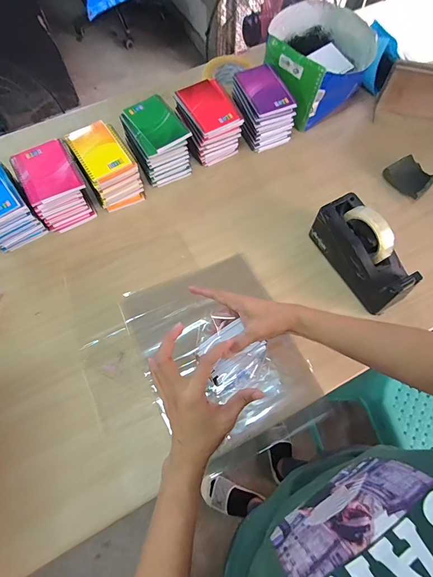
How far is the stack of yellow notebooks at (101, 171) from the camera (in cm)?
71.2
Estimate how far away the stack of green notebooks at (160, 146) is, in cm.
73.8
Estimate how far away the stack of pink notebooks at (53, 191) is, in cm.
69.8
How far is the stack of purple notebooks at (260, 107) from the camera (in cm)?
76.5
